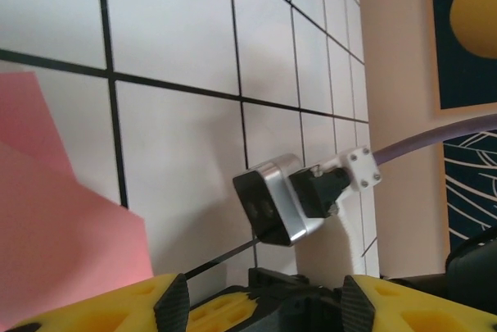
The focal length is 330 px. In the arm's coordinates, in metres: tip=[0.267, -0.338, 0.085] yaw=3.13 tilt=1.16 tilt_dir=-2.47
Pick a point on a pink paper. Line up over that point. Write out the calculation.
Pink paper: pixel (28, 129)
Going straight down, the gripper lands at: (102, 268)
Gap right in the image ≈ -0.033 m
Gap up in the image ≈ 0.050 m
Image right, in the arm's axes = (cos(yaw), sin(yaw)) = (cos(3.13), sin(3.13)) = (-1.000, 0.012)
Image up, in the arm's axes = (-sin(yaw), cos(yaw)) = (-0.012, -1.000)
Move = gap right * image right + gap up * image up = -0.033 * (-1.000, 0.012) + 0.050 * (-0.012, -1.000) = (0.032, -0.050) m
Goal = tip + move = (0.267, -0.338) + (0.032, -0.050) = (0.299, -0.388) m
Distance to move = sqrt(0.032^2 + (-0.050)^2) = 0.059 m
Lined up already (within 0.02 m)? 0.059 >= 0.02, so no
